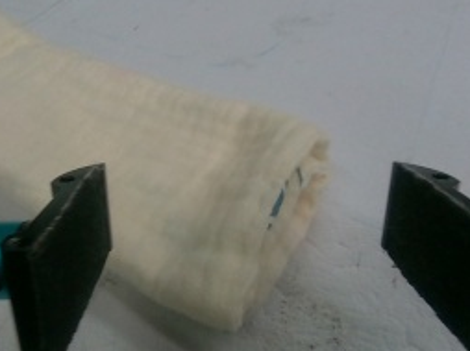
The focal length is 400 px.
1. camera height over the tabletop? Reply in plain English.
It's 126 mm up.
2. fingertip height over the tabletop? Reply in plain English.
I'd estimate 31 mm.
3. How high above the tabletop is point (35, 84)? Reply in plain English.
It's 19 mm up.
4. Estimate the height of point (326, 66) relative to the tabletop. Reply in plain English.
It's 0 mm up.
